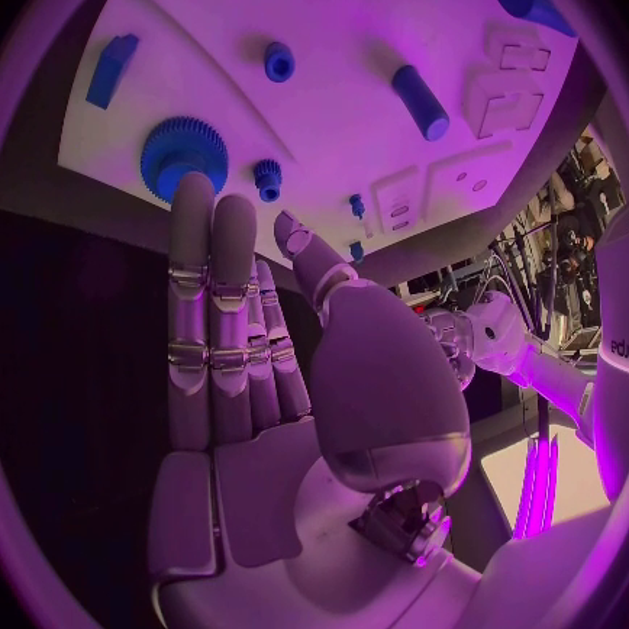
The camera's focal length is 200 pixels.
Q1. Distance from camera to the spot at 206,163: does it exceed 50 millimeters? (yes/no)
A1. Yes

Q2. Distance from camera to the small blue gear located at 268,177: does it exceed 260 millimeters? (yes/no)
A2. No

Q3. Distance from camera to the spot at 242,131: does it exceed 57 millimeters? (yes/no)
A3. Yes

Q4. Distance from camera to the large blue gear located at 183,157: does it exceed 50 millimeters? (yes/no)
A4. Yes

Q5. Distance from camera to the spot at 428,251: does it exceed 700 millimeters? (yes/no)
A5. No

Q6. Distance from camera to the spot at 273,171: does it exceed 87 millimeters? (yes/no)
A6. Yes

